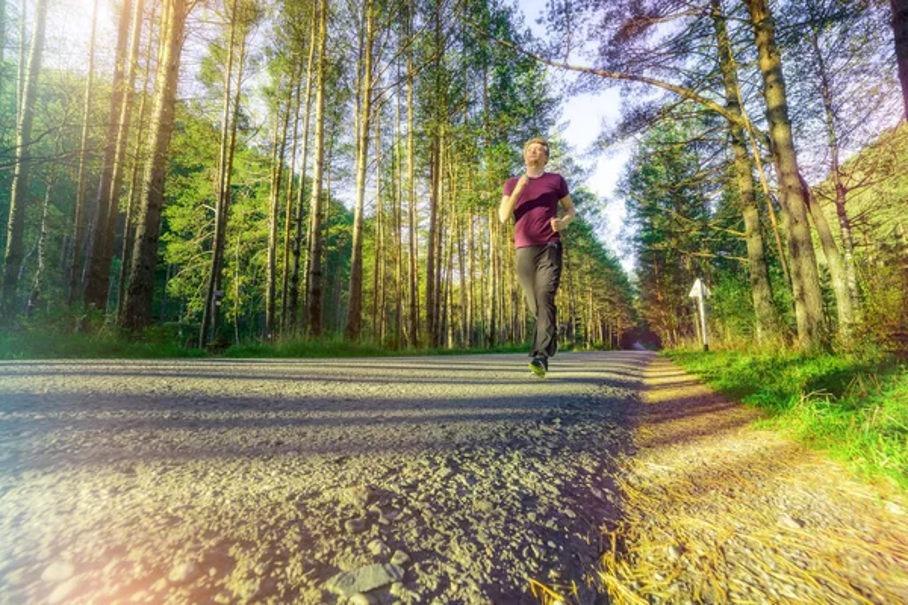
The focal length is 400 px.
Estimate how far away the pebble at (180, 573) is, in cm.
68.0
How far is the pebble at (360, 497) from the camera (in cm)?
105.8
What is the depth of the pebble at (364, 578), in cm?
72.0
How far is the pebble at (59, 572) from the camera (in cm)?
66.4
